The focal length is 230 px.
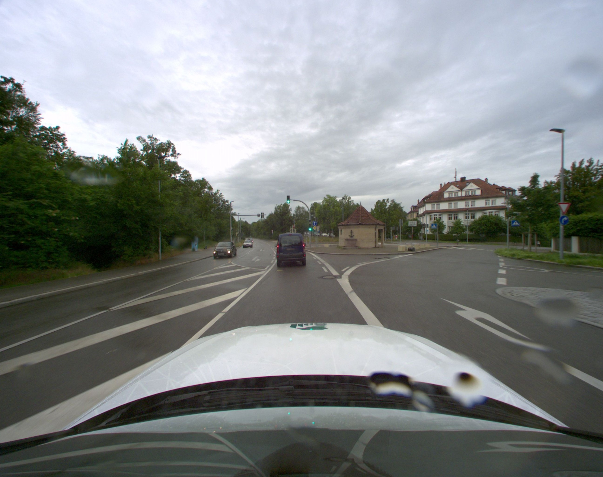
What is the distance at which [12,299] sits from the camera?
6.24 m

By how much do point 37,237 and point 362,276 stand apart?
14807mm

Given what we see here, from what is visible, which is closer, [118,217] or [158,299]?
[158,299]

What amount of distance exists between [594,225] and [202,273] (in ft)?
93.3

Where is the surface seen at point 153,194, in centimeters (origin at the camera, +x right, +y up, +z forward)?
(-1042, 287, 1548)

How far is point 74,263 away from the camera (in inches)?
478

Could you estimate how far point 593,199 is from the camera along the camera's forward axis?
828 inches

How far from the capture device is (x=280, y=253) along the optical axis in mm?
11585

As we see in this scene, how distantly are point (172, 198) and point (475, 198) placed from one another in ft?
226

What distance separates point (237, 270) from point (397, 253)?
13.5 meters

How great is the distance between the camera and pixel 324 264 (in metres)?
12.8

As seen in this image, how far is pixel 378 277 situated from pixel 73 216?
50.1 ft

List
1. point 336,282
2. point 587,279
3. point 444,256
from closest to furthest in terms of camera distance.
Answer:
point 336,282 < point 587,279 < point 444,256

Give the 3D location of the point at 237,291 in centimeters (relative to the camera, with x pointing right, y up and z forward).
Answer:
(-200, -159, 664)

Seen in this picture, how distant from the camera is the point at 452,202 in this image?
62.4m

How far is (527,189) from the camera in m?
18.6

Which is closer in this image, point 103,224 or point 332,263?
point 332,263

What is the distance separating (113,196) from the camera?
53.7 ft

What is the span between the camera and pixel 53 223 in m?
10.8

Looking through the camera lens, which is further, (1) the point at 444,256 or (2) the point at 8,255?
(1) the point at 444,256

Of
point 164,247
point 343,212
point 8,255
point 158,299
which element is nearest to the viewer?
point 158,299

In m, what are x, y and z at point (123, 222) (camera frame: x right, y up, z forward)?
(-12.18, 0.95, 15.06)

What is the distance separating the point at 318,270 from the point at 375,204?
1919 inches
